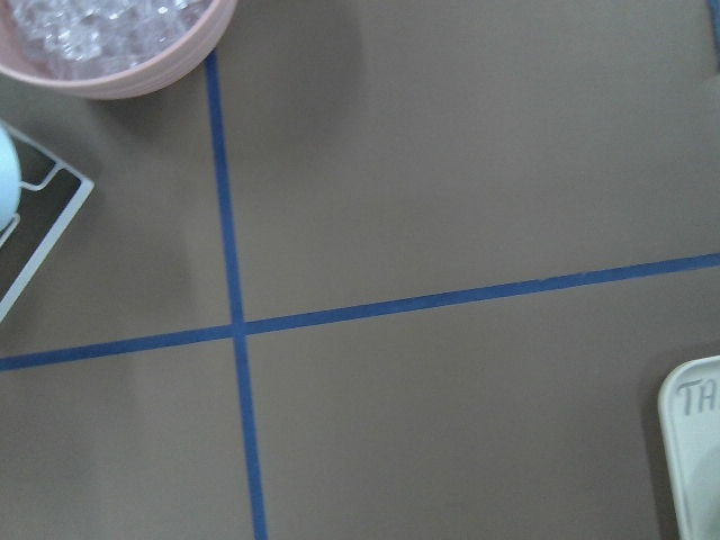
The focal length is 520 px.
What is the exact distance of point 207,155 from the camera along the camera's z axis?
40.3 cm

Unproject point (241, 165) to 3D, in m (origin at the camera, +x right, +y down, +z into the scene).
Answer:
(-0.092, -0.082, 0.403)

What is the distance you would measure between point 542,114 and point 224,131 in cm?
24.8

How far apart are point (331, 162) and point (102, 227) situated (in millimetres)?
181

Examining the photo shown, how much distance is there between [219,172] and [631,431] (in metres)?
0.371

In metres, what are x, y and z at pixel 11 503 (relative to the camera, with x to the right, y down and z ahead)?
(-0.260, 0.172, 0.388)

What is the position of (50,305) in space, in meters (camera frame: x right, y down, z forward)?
(-0.235, 0.024, 0.395)

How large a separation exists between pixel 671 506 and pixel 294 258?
0.343 metres

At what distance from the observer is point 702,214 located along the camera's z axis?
407 millimetres

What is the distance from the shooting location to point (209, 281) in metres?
0.398

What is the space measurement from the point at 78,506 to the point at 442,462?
27.4 cm

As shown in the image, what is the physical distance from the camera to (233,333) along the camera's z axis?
39.7cm

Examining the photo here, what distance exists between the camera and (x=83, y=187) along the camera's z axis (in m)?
0.395

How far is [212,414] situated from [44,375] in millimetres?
130

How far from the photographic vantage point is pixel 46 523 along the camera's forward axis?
38.8 centimetres

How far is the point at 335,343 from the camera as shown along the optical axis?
1.304 ft

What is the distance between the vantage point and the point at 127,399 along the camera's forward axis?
393 millimetres

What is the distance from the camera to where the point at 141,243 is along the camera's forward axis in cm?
39.9
